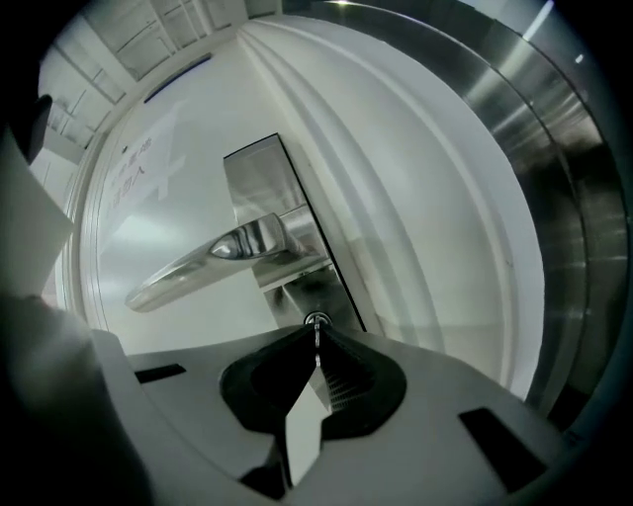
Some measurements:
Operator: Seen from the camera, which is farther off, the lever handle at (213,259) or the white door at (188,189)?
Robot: The white door is deeper.
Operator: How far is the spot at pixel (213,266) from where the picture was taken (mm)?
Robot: 65 millimeters.
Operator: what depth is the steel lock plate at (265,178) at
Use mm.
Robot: About 128 millimeters from the camera.
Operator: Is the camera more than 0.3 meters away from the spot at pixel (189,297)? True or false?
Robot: false
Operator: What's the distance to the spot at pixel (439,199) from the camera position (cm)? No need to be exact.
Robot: The camera is 9 centimeters from the spot at pixel (439,199).
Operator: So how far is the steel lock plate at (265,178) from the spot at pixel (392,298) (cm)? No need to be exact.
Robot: Somewhere around 15 centimeters.
